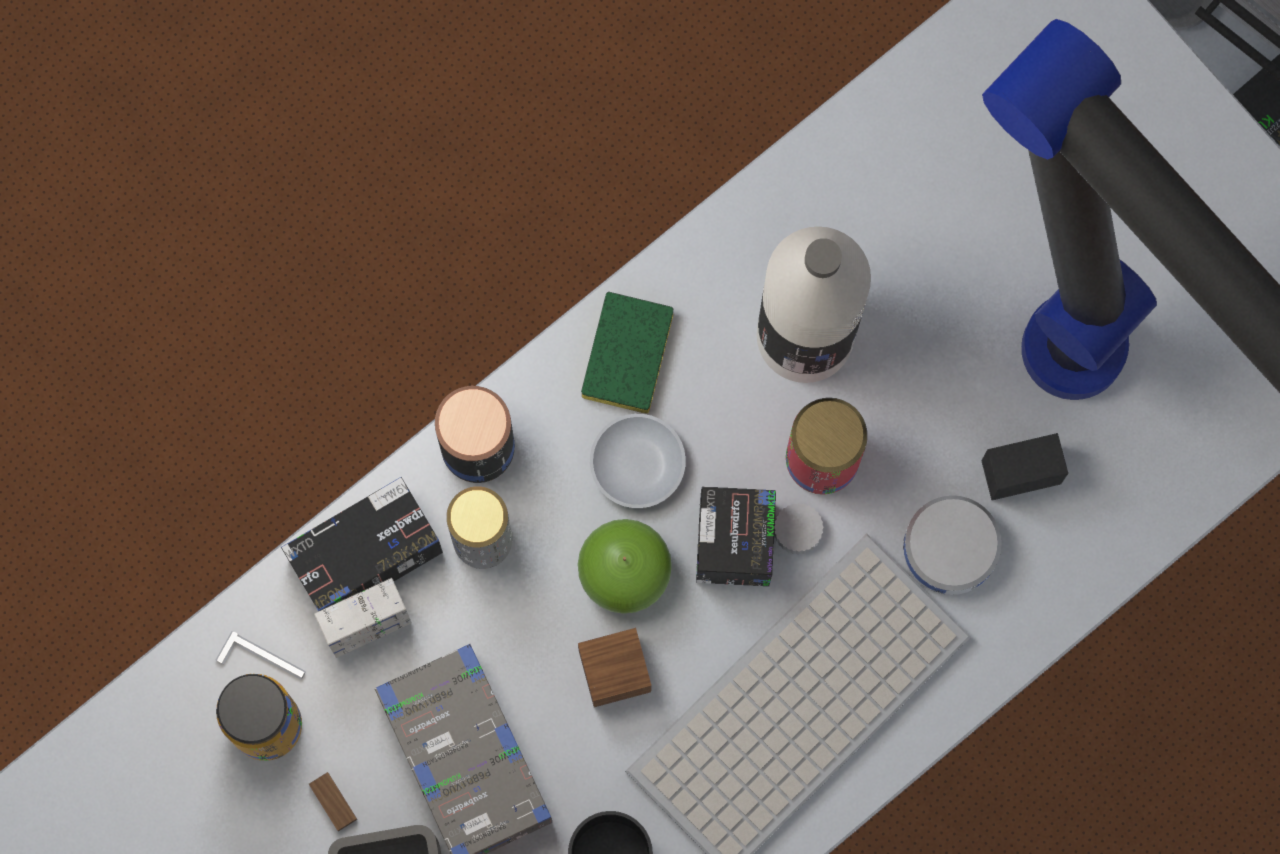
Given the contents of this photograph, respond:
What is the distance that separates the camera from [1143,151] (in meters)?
2.787

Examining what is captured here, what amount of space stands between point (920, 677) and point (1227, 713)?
39.60 inches

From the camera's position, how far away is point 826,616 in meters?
3.314

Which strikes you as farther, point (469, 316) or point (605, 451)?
point (469, 316)

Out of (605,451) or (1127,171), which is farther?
(605,451)

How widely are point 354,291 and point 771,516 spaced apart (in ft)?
3.752

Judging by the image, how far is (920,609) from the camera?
3313mm

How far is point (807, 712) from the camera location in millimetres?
3296

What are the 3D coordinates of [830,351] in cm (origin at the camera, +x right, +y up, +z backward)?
(16.5, 6.5, -324.4)

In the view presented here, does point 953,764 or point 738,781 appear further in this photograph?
point 953,764

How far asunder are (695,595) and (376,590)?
0.293m

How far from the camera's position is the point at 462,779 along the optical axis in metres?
3.242

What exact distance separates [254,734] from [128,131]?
1.334 metres

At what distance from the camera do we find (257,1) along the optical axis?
4363 millimetres

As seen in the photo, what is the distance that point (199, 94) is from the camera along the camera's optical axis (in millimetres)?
4343

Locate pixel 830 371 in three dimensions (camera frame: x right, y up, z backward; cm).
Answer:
(17.0, 4.9, -334.3)

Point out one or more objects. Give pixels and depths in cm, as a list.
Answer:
- block (333, 801): 328.4 cm
- box (736, 536): 326.9 cm

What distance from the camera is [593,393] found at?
3340 millimetres
